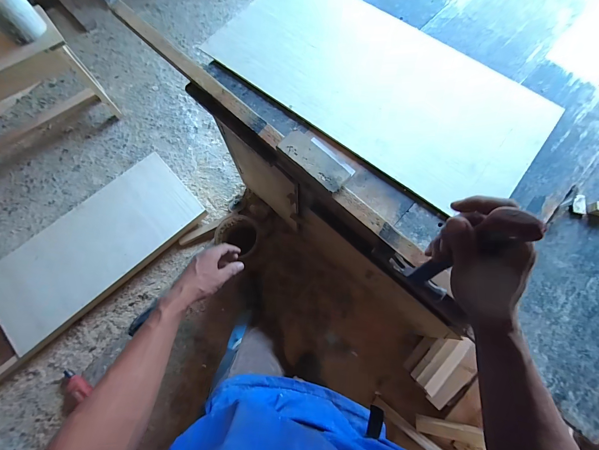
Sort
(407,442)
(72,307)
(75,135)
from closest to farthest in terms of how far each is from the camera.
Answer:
(407,442), (72,307), (75,135)

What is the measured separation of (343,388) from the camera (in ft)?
4.190

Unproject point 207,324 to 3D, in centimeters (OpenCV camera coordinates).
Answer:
(-45.9, 49.2, 138.3)

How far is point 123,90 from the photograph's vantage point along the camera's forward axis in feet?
5.863

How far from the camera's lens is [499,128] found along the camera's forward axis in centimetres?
77.9

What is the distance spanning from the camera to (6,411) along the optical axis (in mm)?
1270

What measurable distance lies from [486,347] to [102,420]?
1.439 ft

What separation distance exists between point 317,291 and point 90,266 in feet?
3.793

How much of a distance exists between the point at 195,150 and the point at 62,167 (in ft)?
2.534

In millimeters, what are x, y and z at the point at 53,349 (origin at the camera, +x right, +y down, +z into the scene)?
(-1157, 584, 1308)

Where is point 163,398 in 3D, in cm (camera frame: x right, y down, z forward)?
(-60.7, 77.4, 123.9)

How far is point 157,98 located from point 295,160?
1541 millimetres

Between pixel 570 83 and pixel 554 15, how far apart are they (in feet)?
0.860

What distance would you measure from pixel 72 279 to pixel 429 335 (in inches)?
65.82

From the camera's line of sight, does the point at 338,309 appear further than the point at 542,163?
Yes

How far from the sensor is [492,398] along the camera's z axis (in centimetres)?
30.9

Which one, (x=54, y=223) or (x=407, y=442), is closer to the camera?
(x=407, y=442)

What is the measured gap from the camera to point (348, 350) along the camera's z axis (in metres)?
1.315

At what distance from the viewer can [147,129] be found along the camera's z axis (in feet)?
5.611

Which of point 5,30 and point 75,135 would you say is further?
point 75,135

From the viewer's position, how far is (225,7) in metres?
2.047

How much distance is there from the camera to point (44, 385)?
1290mm

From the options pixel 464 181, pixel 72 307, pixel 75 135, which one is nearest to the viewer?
pixel 464 181
